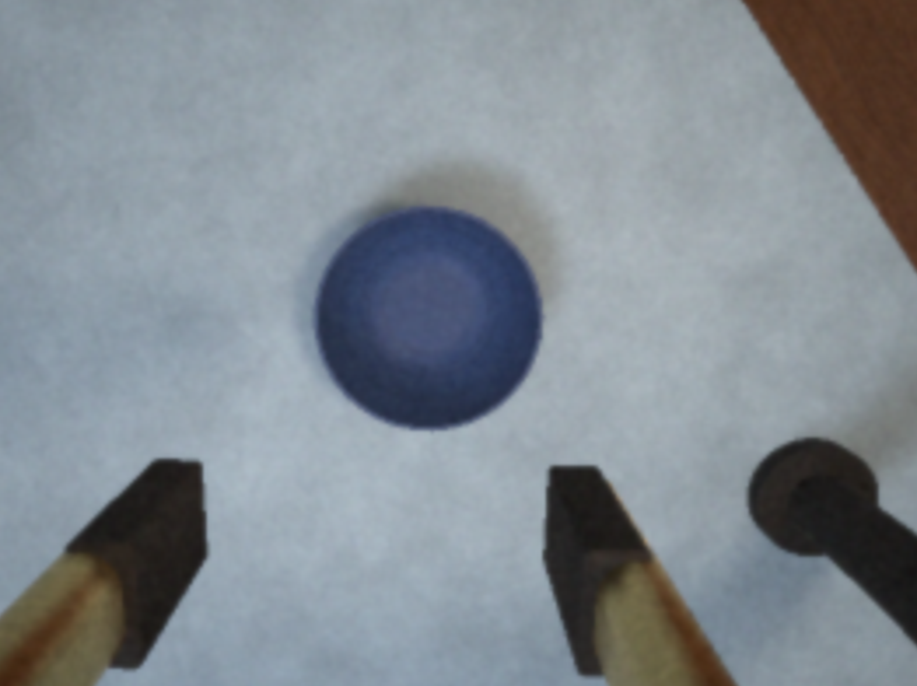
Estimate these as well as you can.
- Straight-line distance, gripper fingertips to the bowl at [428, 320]?
- 35.1 cm
- Straight-line distance, gripper fingertips to the point at [383, 596]?
- 43.7 cm
- Straight-line distance, gripper fingertips to the point at [271, 355]?
- 37.4 cm
